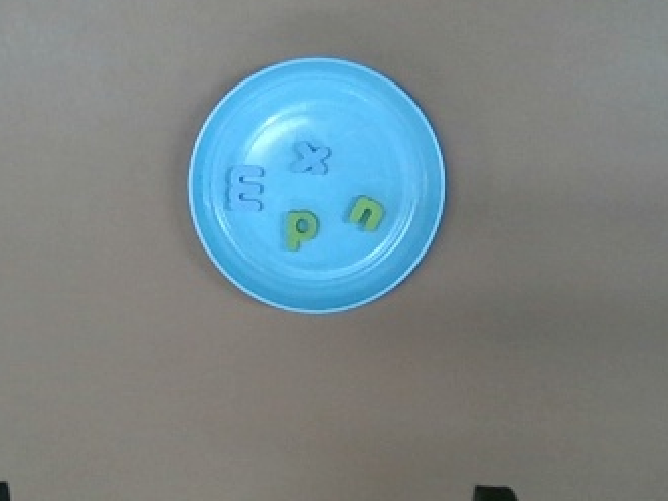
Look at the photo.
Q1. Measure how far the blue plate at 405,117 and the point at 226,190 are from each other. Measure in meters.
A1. 0.15 m

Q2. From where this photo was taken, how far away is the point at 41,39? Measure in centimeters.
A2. 60 cm

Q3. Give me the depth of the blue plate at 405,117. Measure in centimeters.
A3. 61 cm

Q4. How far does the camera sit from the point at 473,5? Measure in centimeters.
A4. 61 cm

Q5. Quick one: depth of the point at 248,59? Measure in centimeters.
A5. 61 cm

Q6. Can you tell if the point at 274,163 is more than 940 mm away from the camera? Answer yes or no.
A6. No

